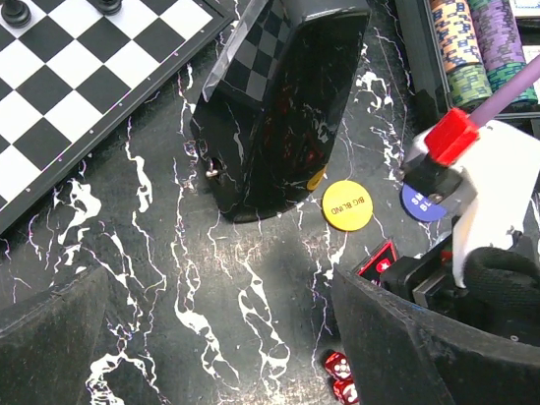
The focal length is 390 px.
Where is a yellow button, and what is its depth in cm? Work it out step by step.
Position in the image: (347, 205)
Endpoints: (323, 205), (372, 205)
Span in pixels = 372 - 323 = 49 px
Actual span ~ 4.7 cm
Depth = focal length * actual span / span in pixels = 390 * 4.7 / 49 = 37.4 cm
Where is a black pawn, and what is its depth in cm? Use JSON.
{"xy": [16, 11], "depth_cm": 32.9}
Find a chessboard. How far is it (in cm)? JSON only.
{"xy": [16, 102], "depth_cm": 32.7}
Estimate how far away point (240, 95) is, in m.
0.234
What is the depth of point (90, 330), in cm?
10.9
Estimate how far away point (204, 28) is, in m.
0.361
